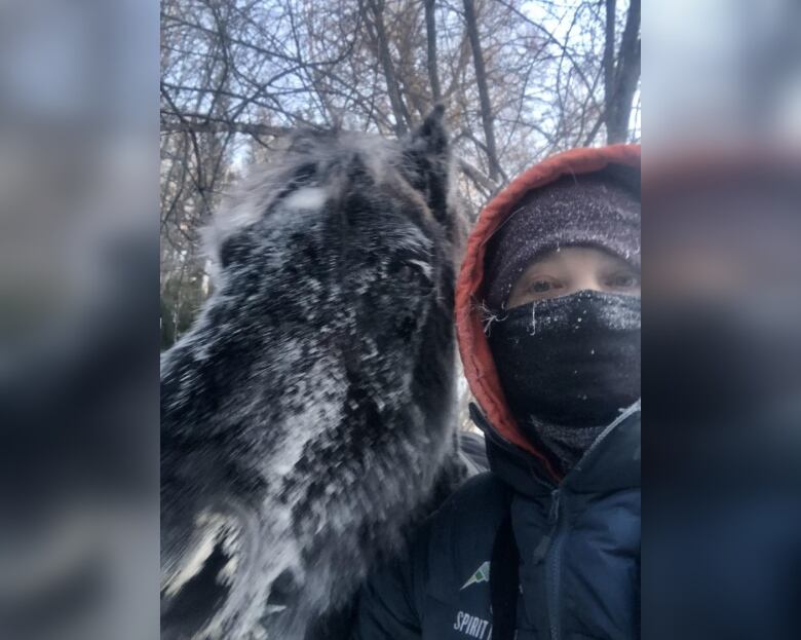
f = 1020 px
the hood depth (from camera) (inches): 46
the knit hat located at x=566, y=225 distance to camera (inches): 43
